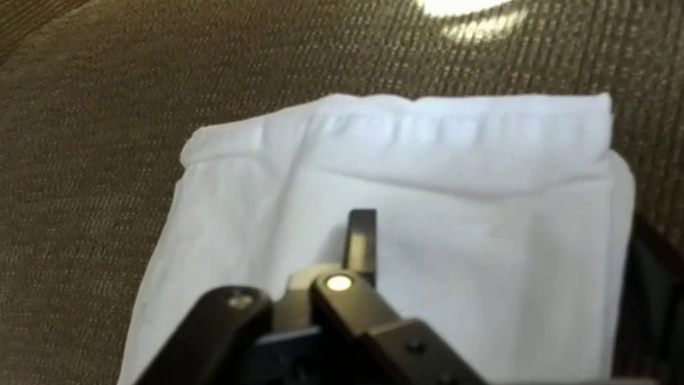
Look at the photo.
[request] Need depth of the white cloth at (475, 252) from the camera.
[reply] Roughly 15.9 centimeters from the viewpoint.
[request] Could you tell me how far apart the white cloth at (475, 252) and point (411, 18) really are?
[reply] About 10.8 centimeters apart.
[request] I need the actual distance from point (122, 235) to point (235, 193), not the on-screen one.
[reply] About 10.8 centimeters apart.
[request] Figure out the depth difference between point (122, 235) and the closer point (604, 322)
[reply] Estimated 13.9 centimeters.
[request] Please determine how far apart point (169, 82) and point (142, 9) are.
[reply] Roughly 7.8 centimeters in a straight line.
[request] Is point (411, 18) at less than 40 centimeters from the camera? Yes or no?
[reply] yes
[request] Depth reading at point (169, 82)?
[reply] It's 30.2 centimeters away.
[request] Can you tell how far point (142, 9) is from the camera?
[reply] It's about 35.3 centimeters away.
